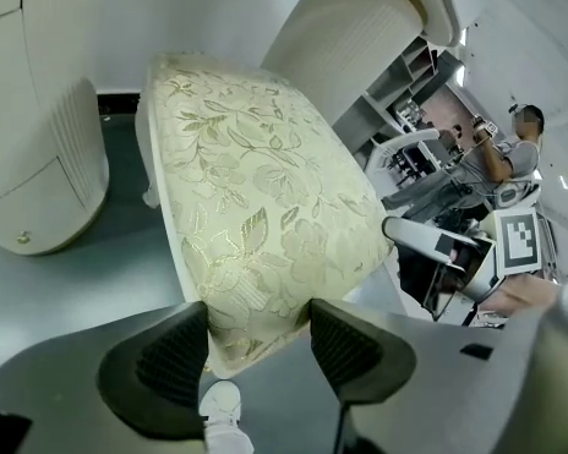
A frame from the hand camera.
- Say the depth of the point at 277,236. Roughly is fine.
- approx. 11 centimeters
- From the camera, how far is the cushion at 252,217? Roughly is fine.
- approx. 11 centimeters
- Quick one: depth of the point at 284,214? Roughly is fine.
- approx. 12 centimeters
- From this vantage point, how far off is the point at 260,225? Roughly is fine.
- approx. 11 centimeters
